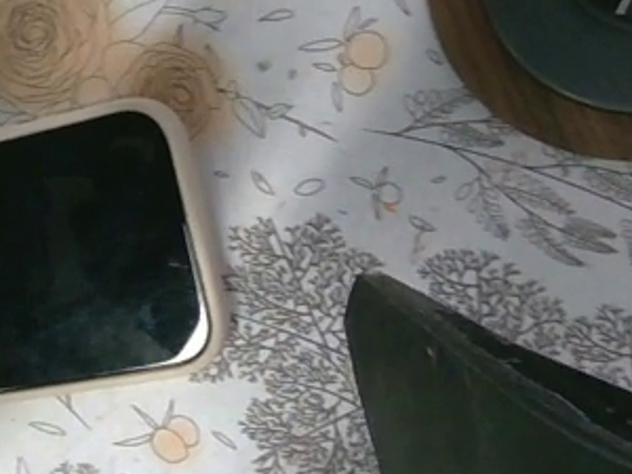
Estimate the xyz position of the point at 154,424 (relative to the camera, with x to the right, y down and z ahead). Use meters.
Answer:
(-0.046, 0.053, 0.259)

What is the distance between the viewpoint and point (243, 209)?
0.246 m

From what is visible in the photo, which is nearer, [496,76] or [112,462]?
[496,76]

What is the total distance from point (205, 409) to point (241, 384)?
0.013 metres

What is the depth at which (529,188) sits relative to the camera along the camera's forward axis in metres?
0.239

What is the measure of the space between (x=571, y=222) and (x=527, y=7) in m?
0.053

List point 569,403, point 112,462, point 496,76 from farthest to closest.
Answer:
point 112,462 → point 496,76 → point 569,403

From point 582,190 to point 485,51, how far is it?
4.1cm

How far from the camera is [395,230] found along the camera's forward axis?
24.4cm

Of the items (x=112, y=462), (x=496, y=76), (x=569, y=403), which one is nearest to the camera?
(x=569, y=403)

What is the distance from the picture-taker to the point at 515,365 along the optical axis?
112 mm

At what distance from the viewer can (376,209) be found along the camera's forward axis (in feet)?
0.798

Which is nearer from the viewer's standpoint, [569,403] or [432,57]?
[569,403]

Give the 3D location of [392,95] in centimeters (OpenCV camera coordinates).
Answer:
(1.8, -3.6, 23.8)

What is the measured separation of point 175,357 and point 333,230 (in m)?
0.054

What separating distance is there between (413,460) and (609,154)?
12.4 centimetres

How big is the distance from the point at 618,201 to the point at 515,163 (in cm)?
2.5

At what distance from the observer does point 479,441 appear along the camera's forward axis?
108mm

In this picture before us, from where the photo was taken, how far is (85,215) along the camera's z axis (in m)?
0.240

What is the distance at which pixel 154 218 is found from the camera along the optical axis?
23.9 cm

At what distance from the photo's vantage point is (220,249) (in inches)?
9.79

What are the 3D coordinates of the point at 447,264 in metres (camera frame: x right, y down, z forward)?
(0.031, 0.007, 0.244)

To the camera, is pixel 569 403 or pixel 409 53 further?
pixel 409 53
